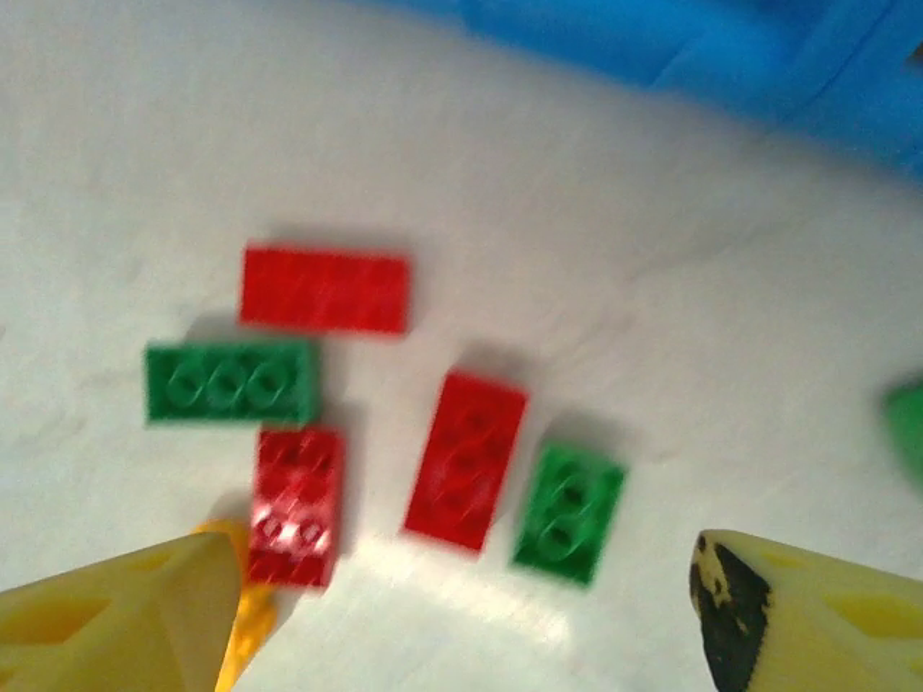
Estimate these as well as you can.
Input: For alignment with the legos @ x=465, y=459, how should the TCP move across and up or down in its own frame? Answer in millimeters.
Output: right: 2 millimeters, down: 57 millimeters
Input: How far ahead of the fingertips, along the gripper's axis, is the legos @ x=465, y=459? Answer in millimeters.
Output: ~103 millimeters
